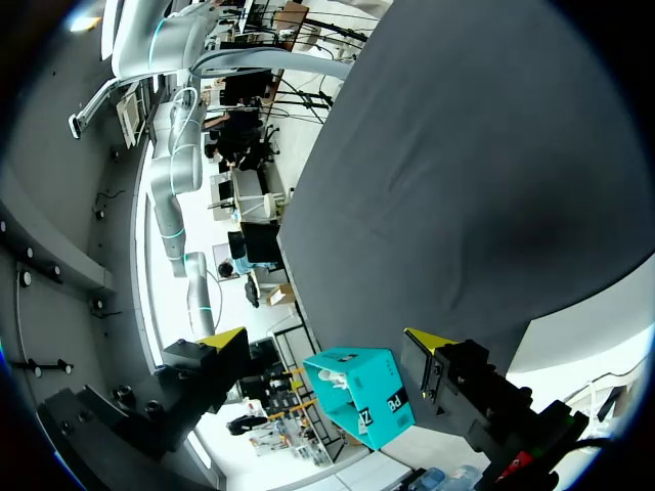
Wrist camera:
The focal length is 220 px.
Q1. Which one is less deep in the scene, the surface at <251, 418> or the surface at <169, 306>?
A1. the surface at <251, 418>

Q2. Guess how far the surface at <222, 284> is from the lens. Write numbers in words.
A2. ten feet

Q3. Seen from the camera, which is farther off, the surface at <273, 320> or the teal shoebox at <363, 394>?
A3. the surface at <273, 320>

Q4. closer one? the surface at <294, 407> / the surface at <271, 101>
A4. the surface at <271, 101>

